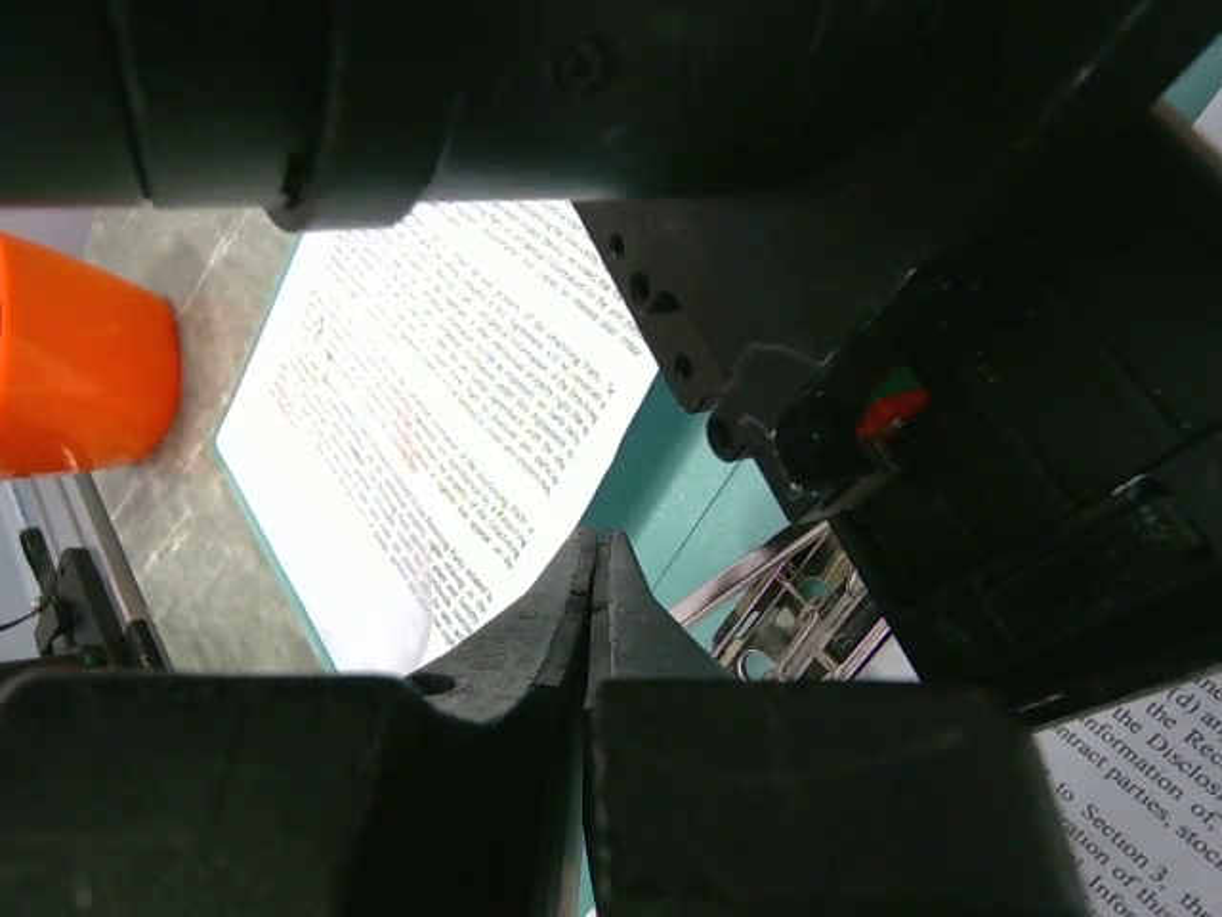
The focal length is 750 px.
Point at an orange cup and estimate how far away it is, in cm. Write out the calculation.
Pixel: (90, 367)
Opposite edges: (90, 266), (90, 469)
Size in pixels = 469 - 266 = 203 px
Real size ≈ 9.9 cm
Depth = focal length × real size / size in pixels = 750 × 9.9 / 203 = 36.6 cm
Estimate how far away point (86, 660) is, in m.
0.368
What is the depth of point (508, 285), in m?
0.233
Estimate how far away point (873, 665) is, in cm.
15.4
